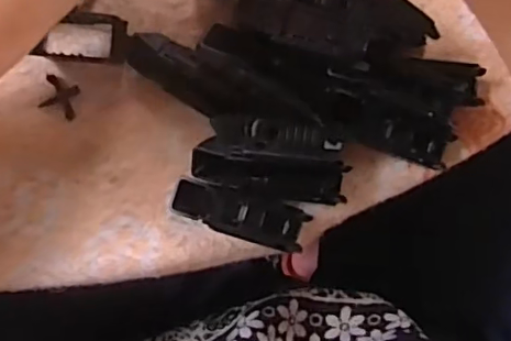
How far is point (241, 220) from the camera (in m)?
0.296
